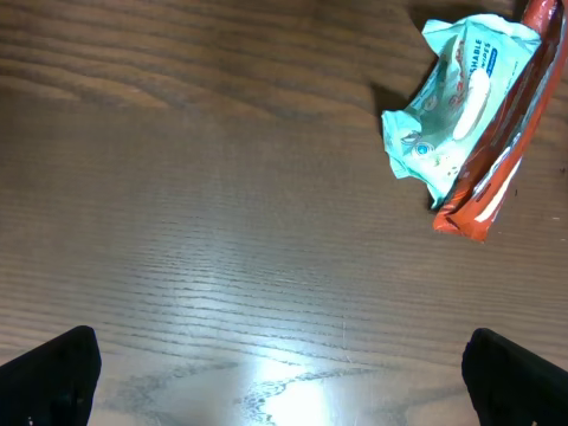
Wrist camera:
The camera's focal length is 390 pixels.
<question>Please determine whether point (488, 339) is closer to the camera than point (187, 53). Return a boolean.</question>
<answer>True</answer>
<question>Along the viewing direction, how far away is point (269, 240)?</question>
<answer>About 0.280 m.</answer>
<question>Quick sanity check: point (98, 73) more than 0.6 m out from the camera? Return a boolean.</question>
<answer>False</answer>
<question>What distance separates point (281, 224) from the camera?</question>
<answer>About 0.279 m.</answer>
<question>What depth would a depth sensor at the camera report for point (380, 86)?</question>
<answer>About 0.270 m.</answer>
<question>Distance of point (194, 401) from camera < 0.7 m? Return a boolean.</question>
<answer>True</answer>
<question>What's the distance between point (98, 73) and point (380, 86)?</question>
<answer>About 0.194 m.</answer>
